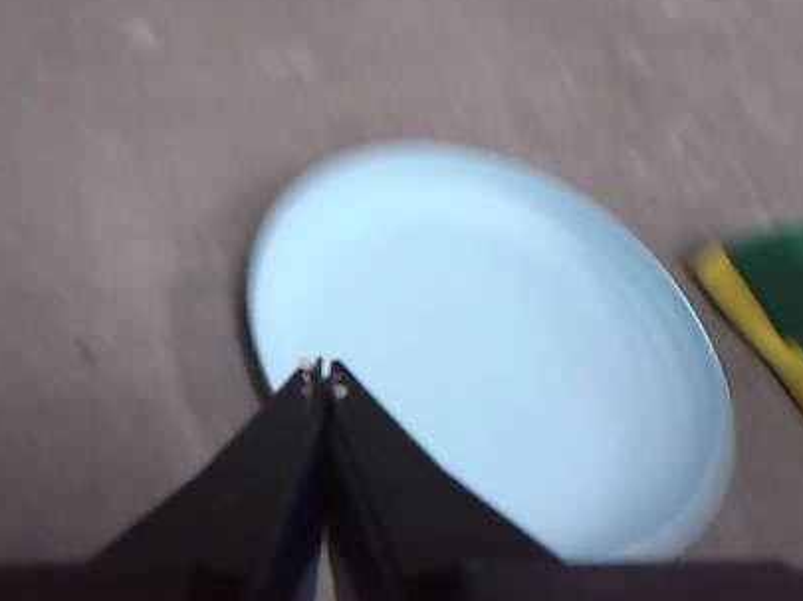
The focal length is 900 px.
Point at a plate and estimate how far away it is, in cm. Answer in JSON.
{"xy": [516, 328], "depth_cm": 39.2}
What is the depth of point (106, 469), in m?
0.306
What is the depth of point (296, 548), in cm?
9.9
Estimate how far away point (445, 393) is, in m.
0.360
